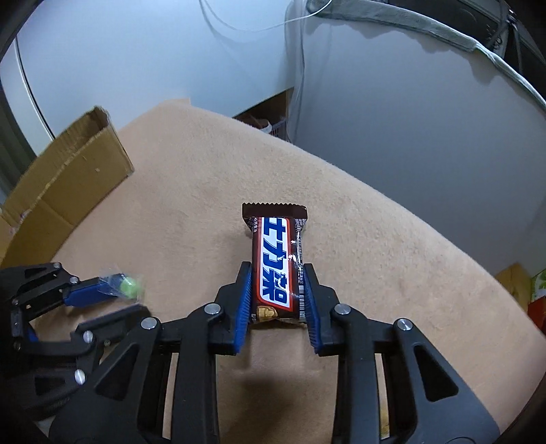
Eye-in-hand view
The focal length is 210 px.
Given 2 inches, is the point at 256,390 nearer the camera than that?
no
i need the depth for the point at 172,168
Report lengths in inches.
7.4 inches
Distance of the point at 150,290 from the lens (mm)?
122 millimetres
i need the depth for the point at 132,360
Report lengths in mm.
48 millimetres
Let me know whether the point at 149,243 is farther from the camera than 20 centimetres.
no
